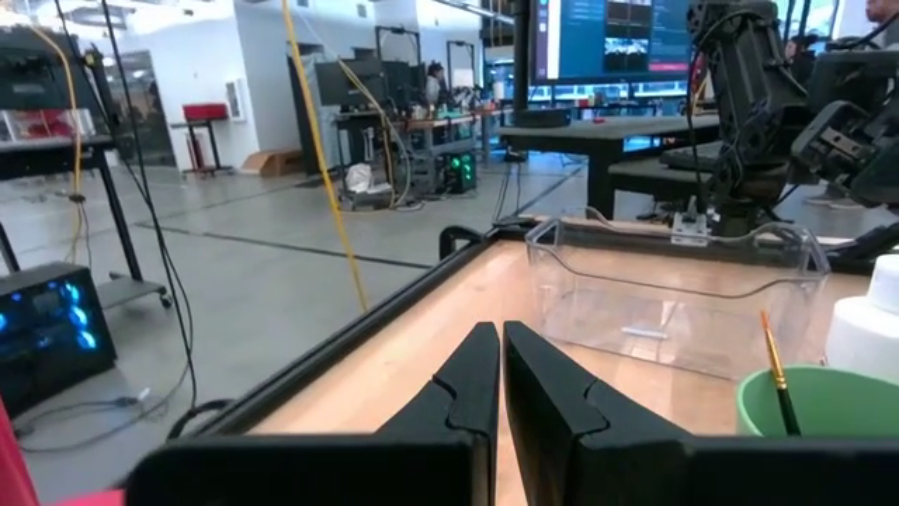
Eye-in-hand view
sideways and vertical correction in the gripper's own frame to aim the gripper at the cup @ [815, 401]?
15.4 cm to the right, 7.6 cm down.
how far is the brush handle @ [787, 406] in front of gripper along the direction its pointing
About 6.3 cm.
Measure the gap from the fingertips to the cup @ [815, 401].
About 18.7 cm.
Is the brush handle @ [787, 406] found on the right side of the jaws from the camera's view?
Yes.
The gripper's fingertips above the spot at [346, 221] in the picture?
No.
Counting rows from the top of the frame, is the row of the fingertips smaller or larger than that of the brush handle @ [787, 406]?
Smaller.
